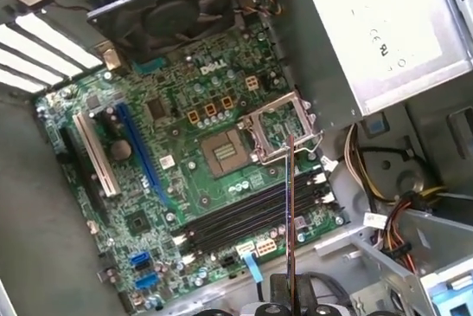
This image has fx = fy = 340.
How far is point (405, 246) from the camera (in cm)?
33.3
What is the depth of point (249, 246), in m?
0.346
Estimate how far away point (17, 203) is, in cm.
27.2
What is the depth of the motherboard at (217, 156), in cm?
34.4
